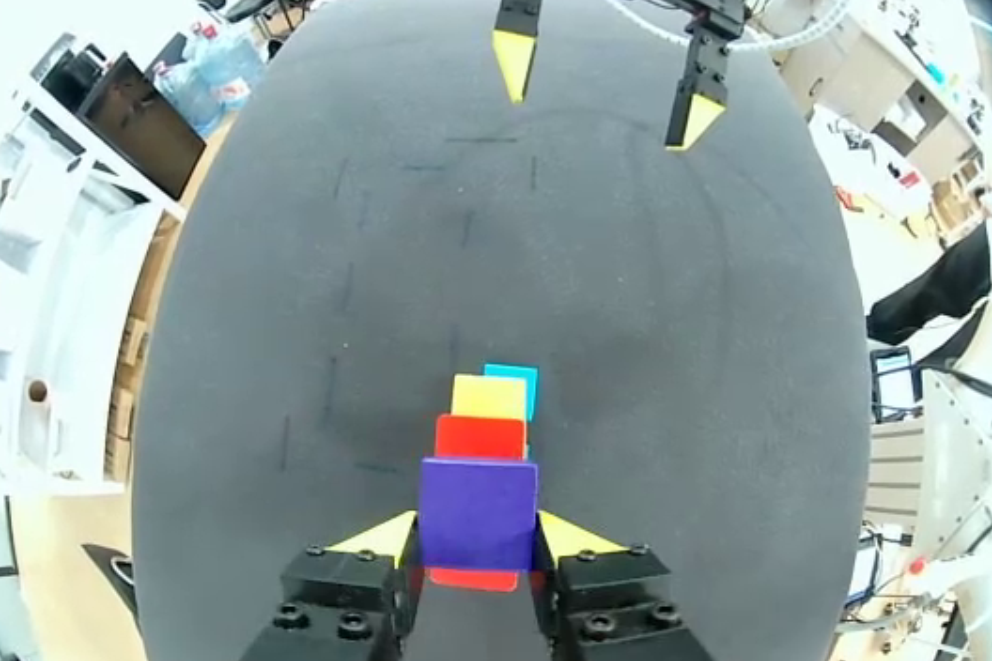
Would the yellow cube at (480, 397) have a bigger row number than the purple cube at (476, 504) in an image array where row 0 is the top? No
If the image is read out row by row starting from the top, is the purple cube at (476, 504) reached before the yellow cube at (480, 397)? No
Is it true that the purple cube at (476, 504) is closer to the camera than the yellow cube at (480, 397)? Yes
